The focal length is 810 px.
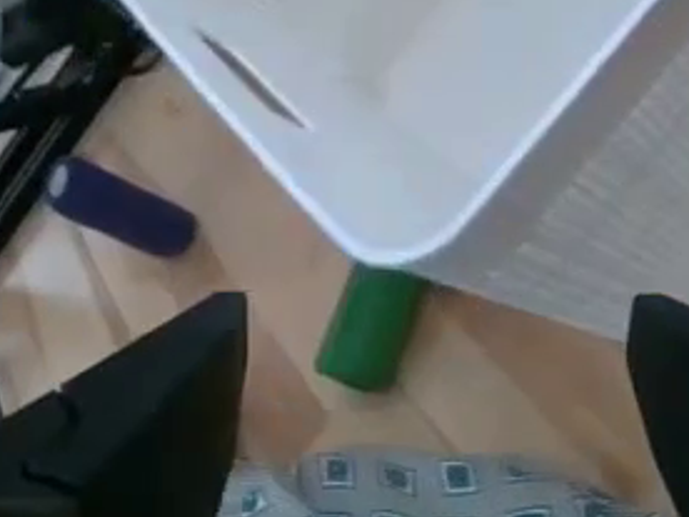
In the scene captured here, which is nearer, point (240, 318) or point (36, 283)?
point (240, 318)

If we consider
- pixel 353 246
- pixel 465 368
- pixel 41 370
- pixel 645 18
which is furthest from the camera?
pixel 41 370

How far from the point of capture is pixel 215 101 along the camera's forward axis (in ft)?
0.769

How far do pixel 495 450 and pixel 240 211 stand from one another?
0.256 m

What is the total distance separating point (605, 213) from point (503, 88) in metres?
0.254

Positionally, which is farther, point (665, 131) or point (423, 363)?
point (423, 363)

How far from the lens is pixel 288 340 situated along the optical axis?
0.497 metres

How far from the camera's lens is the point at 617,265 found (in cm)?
22.7

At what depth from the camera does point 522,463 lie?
0.364 metres

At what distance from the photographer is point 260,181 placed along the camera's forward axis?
0.559m

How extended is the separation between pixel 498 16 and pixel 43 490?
0.441m

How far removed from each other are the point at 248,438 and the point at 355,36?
24.7 cm

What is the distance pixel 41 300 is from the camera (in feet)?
2.274

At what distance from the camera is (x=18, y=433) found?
69 millimetres

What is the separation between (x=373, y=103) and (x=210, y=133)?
175 mm

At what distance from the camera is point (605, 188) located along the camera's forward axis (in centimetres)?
19.5

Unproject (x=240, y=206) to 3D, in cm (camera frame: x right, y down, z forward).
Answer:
(-7.1, -3.7, 56.5)

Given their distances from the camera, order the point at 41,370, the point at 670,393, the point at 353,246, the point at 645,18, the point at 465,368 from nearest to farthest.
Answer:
the point at 670,393 < the point at 645,18 < the point at 353,246 < the point at 465,368 < the point at 41,370

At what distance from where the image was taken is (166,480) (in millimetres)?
79

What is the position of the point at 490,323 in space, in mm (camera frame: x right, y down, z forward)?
(74, 32, 413)

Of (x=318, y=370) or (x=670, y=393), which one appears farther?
(x=318, y=370)

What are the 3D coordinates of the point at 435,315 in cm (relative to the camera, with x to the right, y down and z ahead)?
(4.9, 3.0, 43.5)

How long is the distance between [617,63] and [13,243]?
2.279 ft
